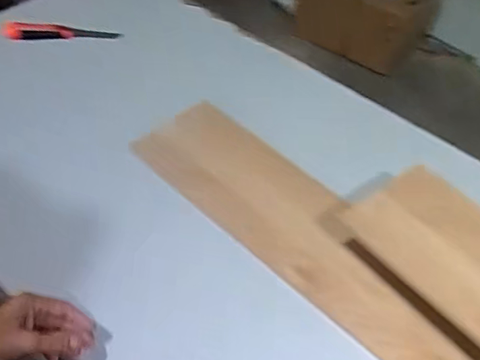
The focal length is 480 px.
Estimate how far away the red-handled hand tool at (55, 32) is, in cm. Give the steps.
Edge pixels: (2, 33), (120, 34)
Actual size parallel to the image plane ≈ 22.2 cm
Size in the image = √((120 − 2)² + (34 − 33)²) = 118 px
Depth = focal length × actual size / size in the image = 480 × 22.2 / 118 = 90.3 cm
